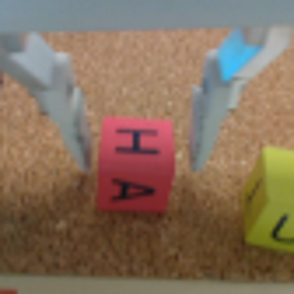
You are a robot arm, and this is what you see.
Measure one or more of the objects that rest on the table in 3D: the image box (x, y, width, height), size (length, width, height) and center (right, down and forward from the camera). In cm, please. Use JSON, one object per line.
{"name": "red letter block", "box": [98, 116, 77, 98], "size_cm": [3.5, 3.3, 3.7], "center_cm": [-0.7, 1.1, 19.0]}

